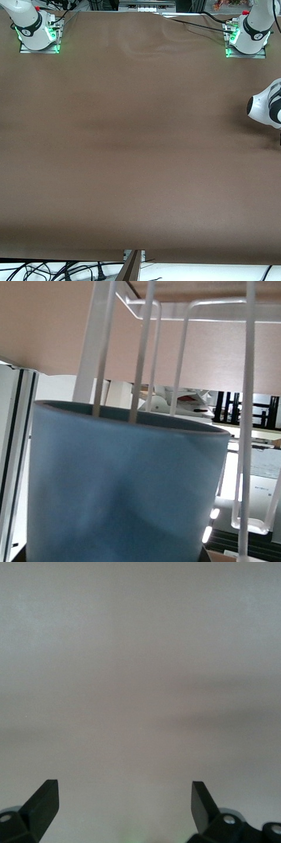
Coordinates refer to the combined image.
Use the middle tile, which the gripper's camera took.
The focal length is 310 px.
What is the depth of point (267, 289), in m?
0.193
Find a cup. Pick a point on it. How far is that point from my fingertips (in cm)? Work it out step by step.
Where the fingertips would meet: at (115, 549), depth ≈ 16.4 cm
Cup: at (116, 509), depth ≈ 9.0 cm
Forward = object depth − fingertip depth = 9.0 − 16.4 = -7.4 cm
Right of the fingertips ≈ 0.5 cm
Down from the fingertips ≈ -4.0 cm
Total distance = √(forward² + right² + down²) = √((-7.4)² + 0.5² + (-4.0)²) = 8.4 cm
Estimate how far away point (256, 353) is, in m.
0.326
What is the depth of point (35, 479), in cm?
10.3
